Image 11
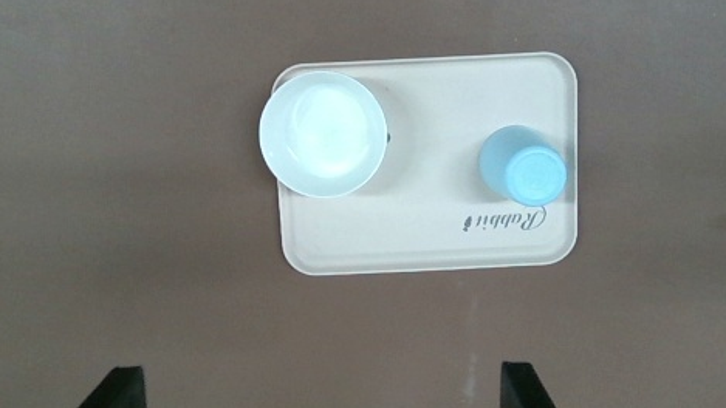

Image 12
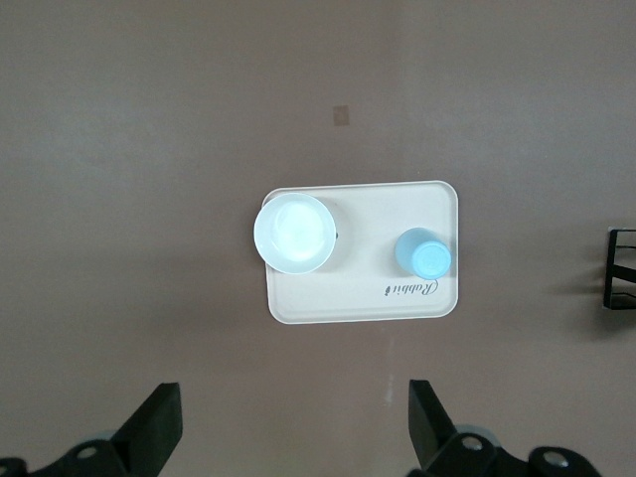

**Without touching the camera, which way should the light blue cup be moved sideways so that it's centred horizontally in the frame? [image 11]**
left

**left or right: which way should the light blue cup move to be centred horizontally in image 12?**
left

